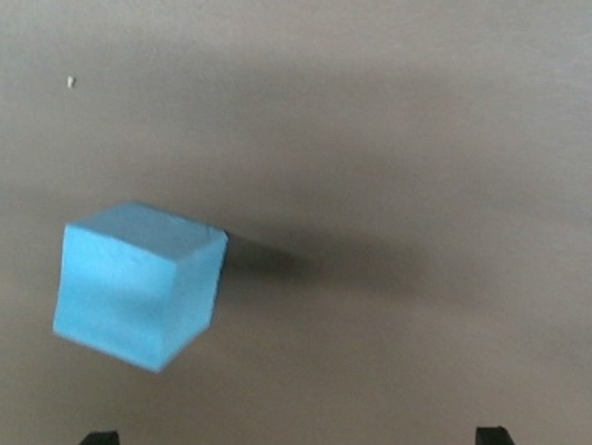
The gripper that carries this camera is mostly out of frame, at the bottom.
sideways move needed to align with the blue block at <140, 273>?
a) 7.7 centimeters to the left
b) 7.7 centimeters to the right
a) 7.7 centimeters to the left

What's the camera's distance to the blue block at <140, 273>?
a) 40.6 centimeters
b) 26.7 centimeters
b) 26.7 centimeters

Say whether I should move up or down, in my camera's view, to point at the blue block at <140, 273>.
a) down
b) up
b) up

